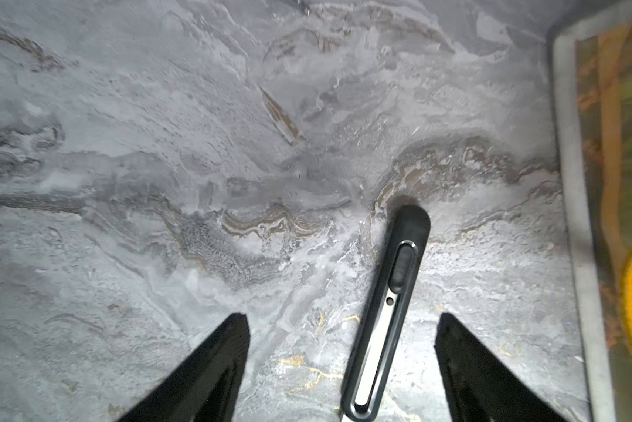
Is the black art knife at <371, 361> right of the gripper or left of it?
right
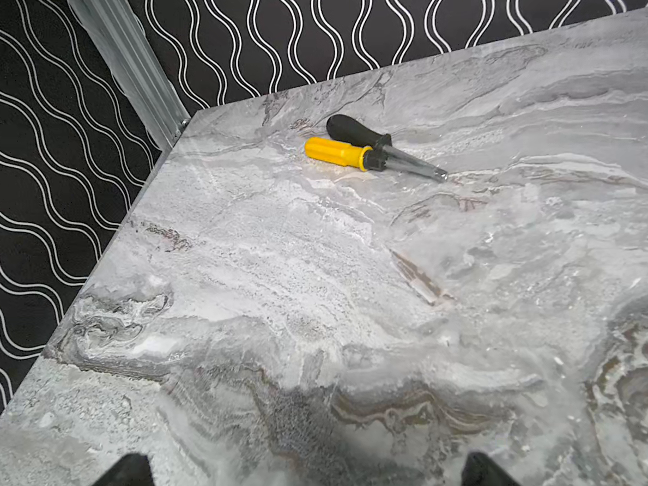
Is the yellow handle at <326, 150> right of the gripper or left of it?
right
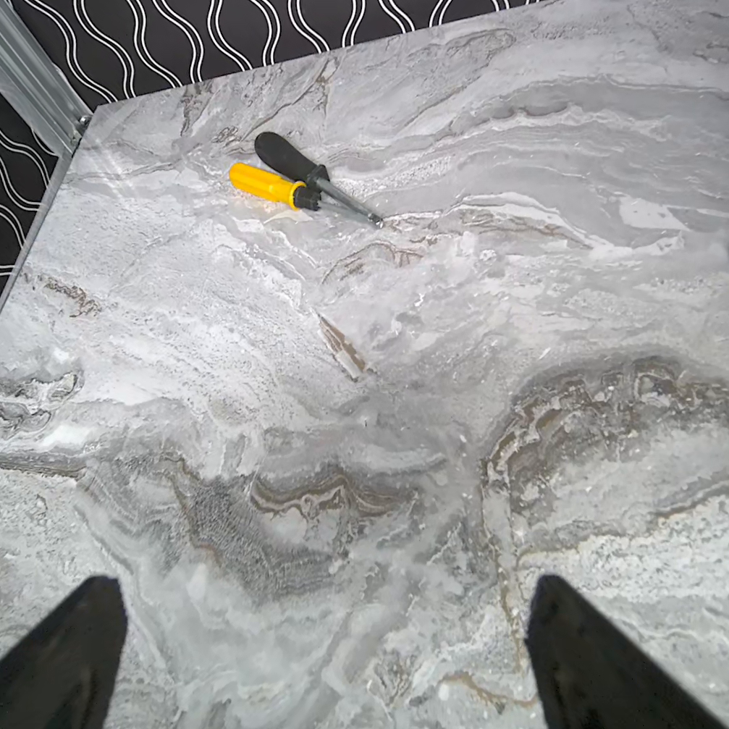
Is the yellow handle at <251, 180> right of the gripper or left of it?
left
